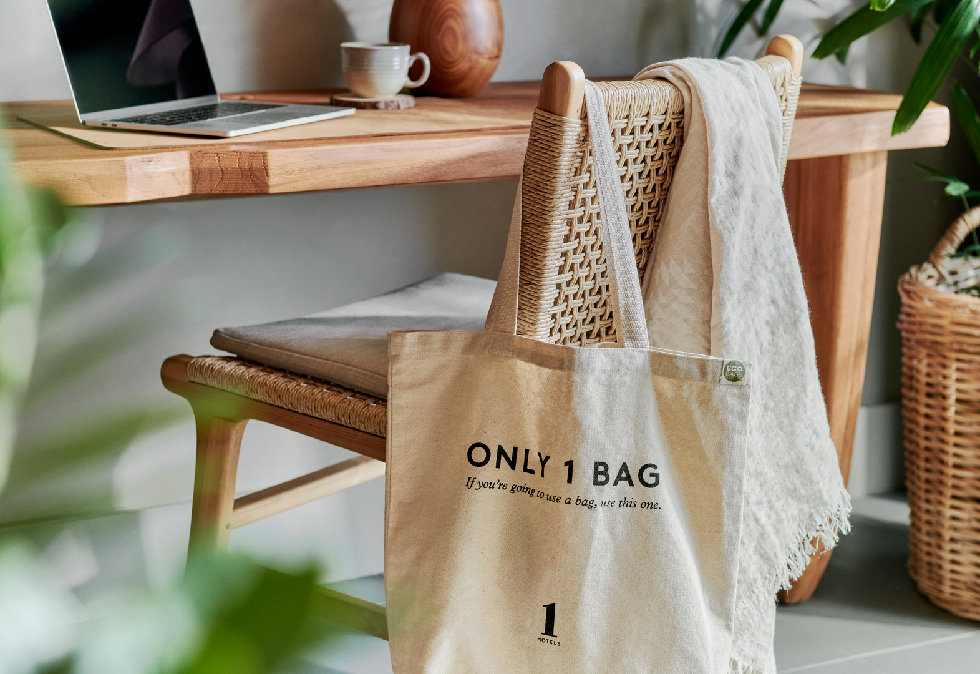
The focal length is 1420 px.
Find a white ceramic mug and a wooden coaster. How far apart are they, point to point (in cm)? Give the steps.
White ceramic mug: pixel (380, 68), depth ≈ 194.2 cm
Wooden coaster: pixel (374, 102), depth ≈ 193.9 cm
Offset in the image plane ≈ 4.8 cm
Depth offset = 194.2 - 193.9 = 0.3 cm
Distance = √(offset in the image plane² + depth offset²) = √(4.8² + 0.3²) = 4.8 cm
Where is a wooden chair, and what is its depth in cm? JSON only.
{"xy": [543, 300], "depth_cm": 152.1}
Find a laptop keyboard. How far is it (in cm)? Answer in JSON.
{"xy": [197, 113], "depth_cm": 180.6}
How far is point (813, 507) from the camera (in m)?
1.693
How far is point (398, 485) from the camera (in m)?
1.514
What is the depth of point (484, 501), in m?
1.484
